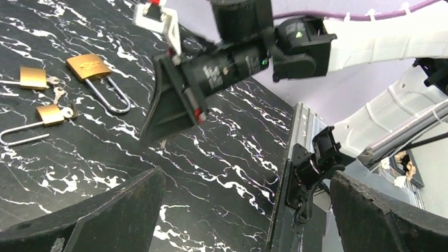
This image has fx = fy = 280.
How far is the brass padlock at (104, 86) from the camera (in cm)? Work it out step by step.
Real size ≈ 12.9 cm
Opposite edges: (79, 55), (124, 112)
Size in the image = √((124 - 79)² + (112 - 55)²) = 73 px
Distance = focal length · real size / size in the image = 280 · 12.9 / 73 = 49.5 cm
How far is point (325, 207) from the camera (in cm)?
65.8
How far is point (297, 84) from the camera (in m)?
0.836
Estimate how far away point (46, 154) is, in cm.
37.8
